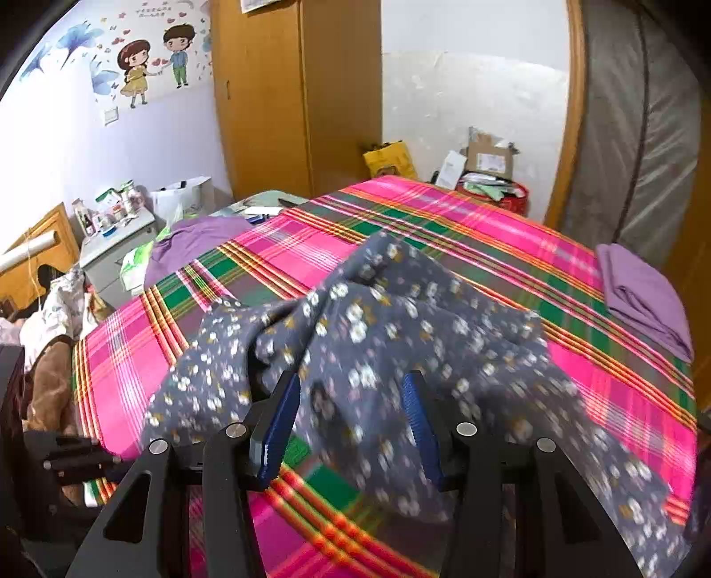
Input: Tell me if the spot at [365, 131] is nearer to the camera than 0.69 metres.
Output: No.
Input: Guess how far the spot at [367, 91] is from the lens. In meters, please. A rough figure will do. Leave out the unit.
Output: 1.08
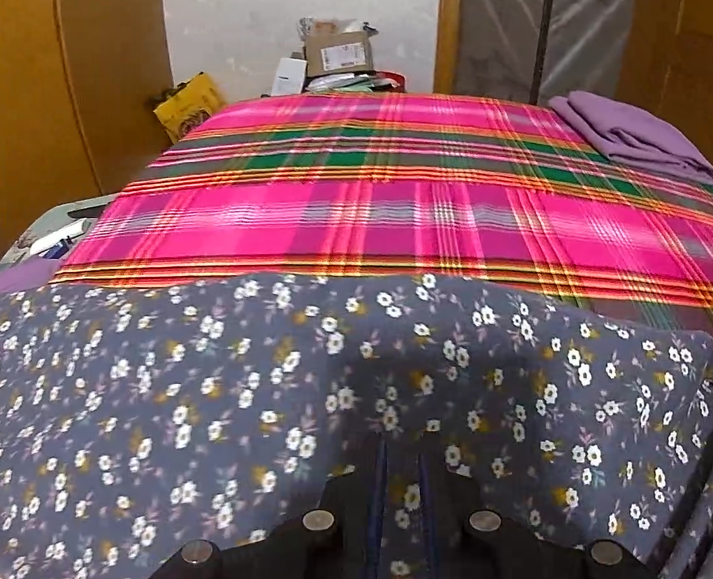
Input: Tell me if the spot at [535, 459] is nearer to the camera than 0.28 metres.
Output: Yes.
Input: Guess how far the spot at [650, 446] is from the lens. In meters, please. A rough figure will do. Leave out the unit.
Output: 0.13
